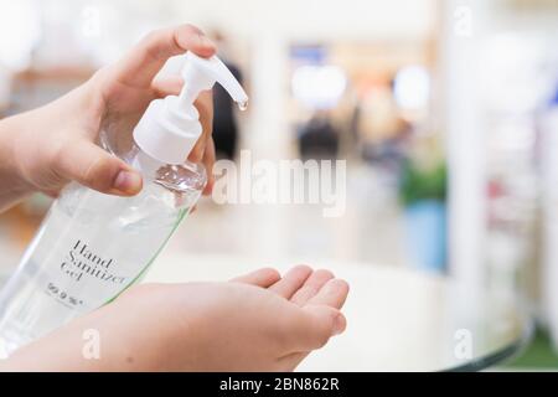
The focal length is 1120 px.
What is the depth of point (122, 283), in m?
0.551
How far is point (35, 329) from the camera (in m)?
0.560
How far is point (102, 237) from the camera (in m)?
0.549
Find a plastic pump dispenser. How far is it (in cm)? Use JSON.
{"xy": [181, 112], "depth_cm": 53.6}
